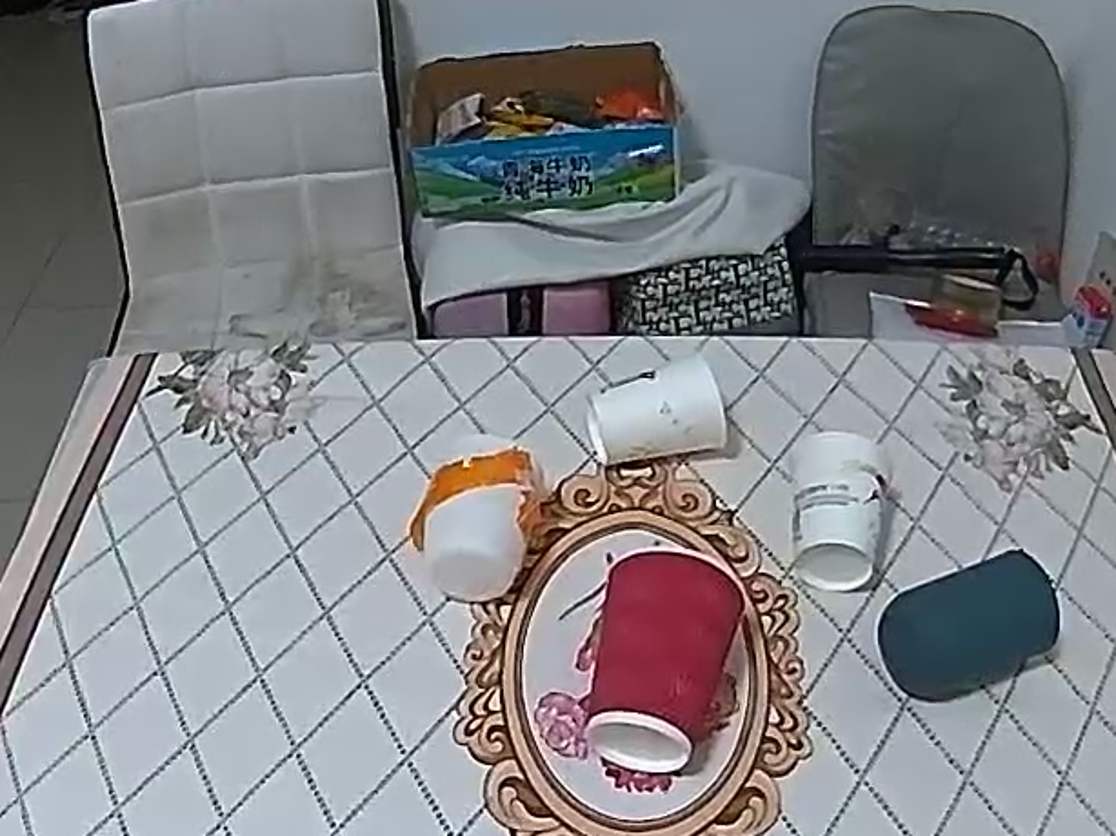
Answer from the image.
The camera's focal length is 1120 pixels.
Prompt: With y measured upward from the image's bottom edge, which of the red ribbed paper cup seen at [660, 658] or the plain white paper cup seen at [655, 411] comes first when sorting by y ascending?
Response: The red ribbed paper cup

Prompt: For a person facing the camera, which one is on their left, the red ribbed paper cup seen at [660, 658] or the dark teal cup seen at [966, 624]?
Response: The dark teal cup

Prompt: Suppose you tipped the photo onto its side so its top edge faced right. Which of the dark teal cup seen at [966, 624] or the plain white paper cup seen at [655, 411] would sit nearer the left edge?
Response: The dark teal cup

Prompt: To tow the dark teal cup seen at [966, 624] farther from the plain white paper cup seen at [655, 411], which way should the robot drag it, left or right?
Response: Right

